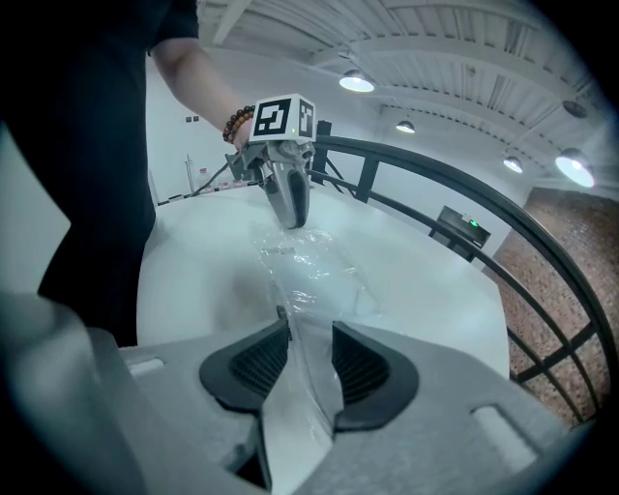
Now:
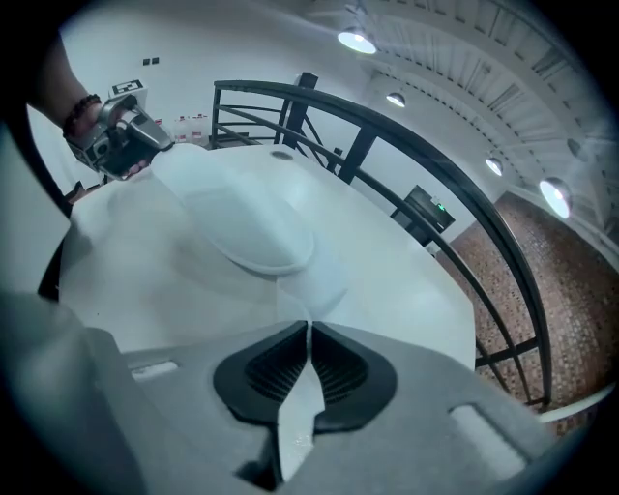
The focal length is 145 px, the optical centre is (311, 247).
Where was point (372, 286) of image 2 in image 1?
[376, 255]
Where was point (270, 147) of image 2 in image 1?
hidden
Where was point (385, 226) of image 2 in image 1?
[391, 224]
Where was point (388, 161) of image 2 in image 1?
[410, 187]
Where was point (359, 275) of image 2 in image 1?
[364, 248]
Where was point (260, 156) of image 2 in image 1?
hidden
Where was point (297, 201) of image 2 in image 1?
[319, 211]
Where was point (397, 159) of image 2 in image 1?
[418, 183]
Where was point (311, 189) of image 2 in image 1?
[330, 205]
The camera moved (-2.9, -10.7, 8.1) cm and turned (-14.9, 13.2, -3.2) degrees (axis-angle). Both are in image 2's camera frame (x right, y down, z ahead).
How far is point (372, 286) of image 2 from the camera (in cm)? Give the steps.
Match in image 1: (376, 255)
Lens distortion: small
Corrected for the turn = (376, 255) rotated by (14.9, -13.2, 3.2) degrees = (340, 220)
Parallax in y = 220 − 286 = -66 px
Pixels from centre = 220 − 247 = -27 px
Depth = (focal length × move down − pixels from centre × move ahead) / parallax = (145 × (-10.7) − (-27) × 8.1) / (-66) = (-1551.5 − (-218.7)) / (-66) = -1332.8 / (-66) = 20.2 cm
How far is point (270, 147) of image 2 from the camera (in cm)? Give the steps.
Match in image 1: hidden, so can't triangulate
Depth ≈ 37.8 cm
